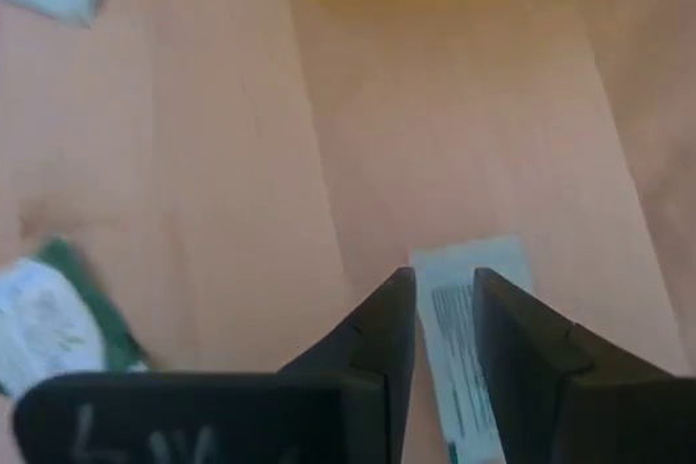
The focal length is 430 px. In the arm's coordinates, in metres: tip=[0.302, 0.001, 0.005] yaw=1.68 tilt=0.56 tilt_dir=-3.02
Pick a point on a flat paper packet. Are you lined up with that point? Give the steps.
Flat paper packet: at (460, 335)
Where the gripper would land: (441, 299)
Offset right in the picture ≈ 0.005 m
Offset up in the picture ≈ -0.011 m
Picture right, in the arm's axes = (cos(yaw), sin(yaw)) = (cos(1.68), sin(1.68)) = (-0.109, 0.994)
Picture up, in the arm's axes = (-sin(yaw), cos(yaw)) = (-0.994, -0.109)
Move = offset right × picture right + offset up × picture up = 0.005 × (-0.109, 0.994) + (-0.011) × (-0.994, -0.109) = (0.010, 0.006) m
Target = tip + move = (0.302, 0.001) + (0.010, 0.006) = (0.312, 0.007) m
Distance to move = √(0.010² + 0.006²) = 0.012 m
Lined up (within 0.02 m)? 0.012 < 0.02, so yes
